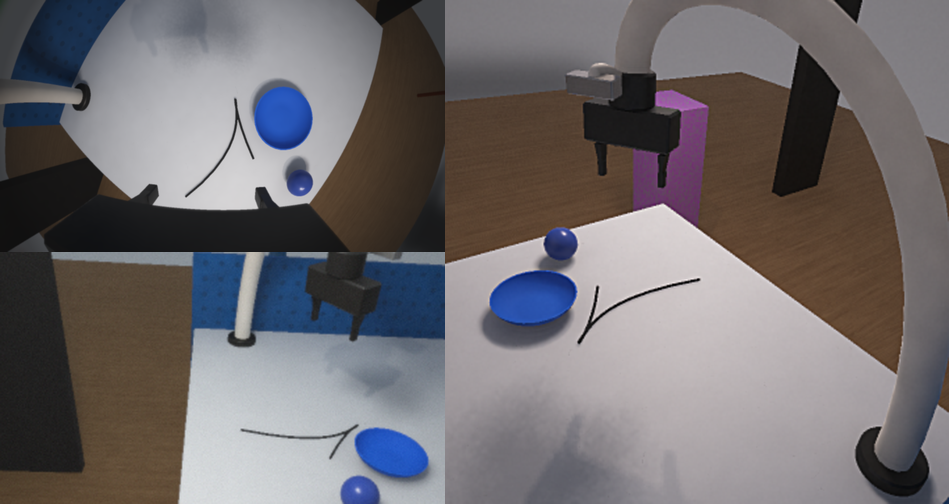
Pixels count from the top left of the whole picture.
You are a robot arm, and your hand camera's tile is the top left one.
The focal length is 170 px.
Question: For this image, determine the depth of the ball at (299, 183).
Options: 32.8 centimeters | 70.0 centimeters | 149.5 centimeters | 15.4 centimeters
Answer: 32.8 centimeters

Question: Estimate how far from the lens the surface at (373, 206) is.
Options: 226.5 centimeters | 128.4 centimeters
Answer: 128.4 centimeters

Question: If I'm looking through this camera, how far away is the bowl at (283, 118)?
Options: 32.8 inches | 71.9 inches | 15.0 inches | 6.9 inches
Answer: 15.0 inches

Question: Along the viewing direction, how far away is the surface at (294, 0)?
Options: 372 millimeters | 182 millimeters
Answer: 372 millimeters

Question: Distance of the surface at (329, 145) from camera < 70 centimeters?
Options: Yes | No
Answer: Yes

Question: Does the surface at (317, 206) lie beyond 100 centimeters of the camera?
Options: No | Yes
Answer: Yes

